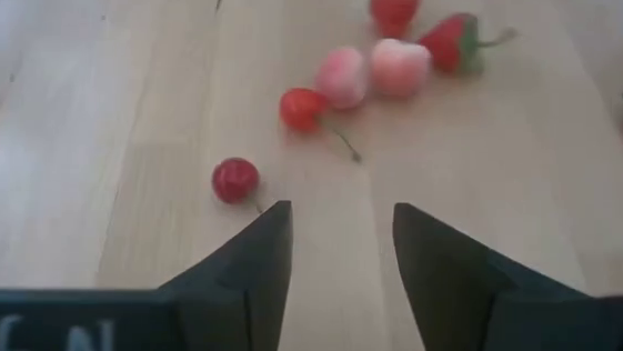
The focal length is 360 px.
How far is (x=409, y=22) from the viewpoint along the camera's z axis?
23.2 cm

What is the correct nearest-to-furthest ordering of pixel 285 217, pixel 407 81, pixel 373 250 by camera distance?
pixel 285 217
pixel 373 250
pixel 407 81

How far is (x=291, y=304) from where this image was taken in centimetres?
16.8

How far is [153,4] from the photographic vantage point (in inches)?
10.62

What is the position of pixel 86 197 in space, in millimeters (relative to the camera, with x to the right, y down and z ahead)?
(-125, 12, 198)

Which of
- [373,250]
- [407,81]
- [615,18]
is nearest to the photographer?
[373,250]

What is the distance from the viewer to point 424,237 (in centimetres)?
8.6

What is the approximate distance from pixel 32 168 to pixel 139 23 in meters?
0.125

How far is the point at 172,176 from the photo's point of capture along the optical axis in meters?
0.202

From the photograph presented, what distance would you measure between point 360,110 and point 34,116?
20.7 centimetres

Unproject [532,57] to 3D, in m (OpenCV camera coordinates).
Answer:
(0.141, -0.076, 0.227)

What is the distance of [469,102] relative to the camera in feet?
0.701

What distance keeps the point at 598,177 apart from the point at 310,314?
165 mm

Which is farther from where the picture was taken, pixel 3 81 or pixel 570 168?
pixel 3 81

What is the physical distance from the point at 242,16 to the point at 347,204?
0.164 m

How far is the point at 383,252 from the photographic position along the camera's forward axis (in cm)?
17.7

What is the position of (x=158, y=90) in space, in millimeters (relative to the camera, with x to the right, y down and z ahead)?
(-99, -55, 231)

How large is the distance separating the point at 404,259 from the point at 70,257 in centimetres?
17.2

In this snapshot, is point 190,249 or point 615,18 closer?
point 190,249

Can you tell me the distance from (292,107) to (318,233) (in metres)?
0.070

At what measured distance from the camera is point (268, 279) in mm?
79

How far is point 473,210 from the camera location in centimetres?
18.4

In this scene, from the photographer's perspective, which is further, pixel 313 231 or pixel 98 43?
pixel 98 43
